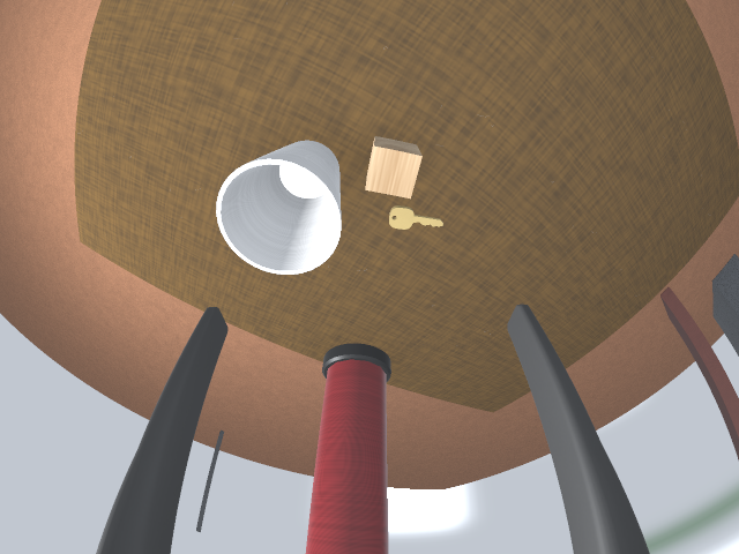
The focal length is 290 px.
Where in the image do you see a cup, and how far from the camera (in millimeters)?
(283, 209), 207 millimeters

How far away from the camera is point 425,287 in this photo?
28.8 centimetres

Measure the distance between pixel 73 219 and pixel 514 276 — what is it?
1874mm

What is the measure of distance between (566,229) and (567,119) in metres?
0.11

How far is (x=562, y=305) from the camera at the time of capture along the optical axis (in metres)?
0.30

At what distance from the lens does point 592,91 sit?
151mm

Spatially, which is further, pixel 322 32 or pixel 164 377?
pixel 164 377

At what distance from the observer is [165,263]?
277 mm

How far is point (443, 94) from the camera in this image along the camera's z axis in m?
0.17

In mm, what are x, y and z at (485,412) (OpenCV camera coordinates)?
(908, 1061, 1988)

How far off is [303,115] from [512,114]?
0.508 ft

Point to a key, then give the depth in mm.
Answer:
[409,218], 235 mm

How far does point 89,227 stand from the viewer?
0.797ft

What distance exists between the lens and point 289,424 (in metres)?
2.22

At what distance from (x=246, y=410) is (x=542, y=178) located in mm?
2526

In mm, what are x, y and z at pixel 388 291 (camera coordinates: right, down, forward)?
(19, 14, 292)

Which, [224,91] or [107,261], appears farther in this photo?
[107,261]

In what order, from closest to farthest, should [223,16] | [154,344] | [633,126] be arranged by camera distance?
[223,16] → [633,126] → [154,344]

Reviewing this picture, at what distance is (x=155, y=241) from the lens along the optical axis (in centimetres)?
25.8

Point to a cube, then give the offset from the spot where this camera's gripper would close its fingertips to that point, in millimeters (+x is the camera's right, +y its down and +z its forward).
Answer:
(393, 167), offset (16, -86, 81)
